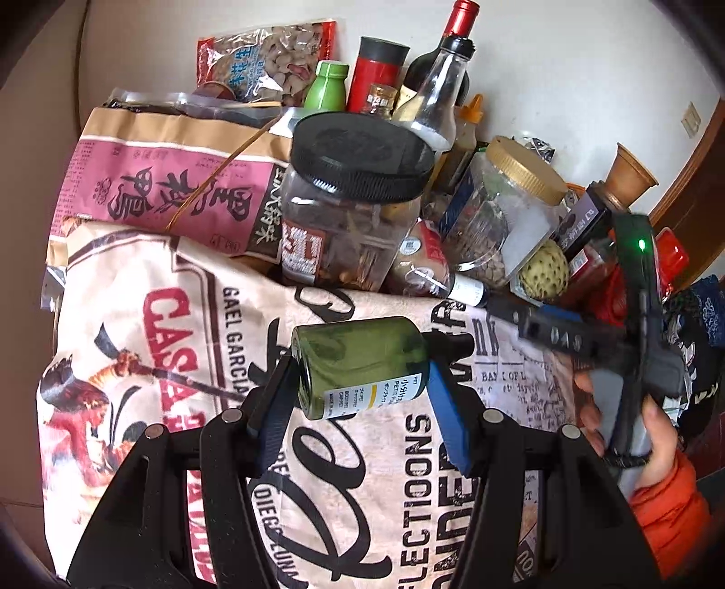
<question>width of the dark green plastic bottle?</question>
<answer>52 millimetres.</answer>
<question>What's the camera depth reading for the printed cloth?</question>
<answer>174 millimetres.</answer>
